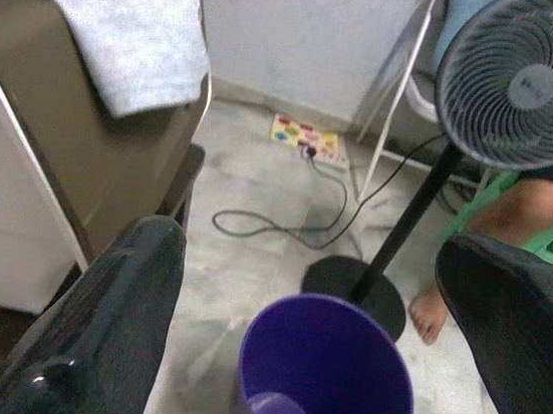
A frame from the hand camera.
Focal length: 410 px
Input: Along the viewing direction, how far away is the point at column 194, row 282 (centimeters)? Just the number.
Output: 100.7
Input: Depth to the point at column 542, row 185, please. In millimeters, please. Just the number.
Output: 788
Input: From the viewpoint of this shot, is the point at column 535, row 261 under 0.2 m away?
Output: Yep
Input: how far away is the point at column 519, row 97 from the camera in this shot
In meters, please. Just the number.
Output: 0.585
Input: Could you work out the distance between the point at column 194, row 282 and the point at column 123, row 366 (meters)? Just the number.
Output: 0.970
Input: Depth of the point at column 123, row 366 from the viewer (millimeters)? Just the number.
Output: 67
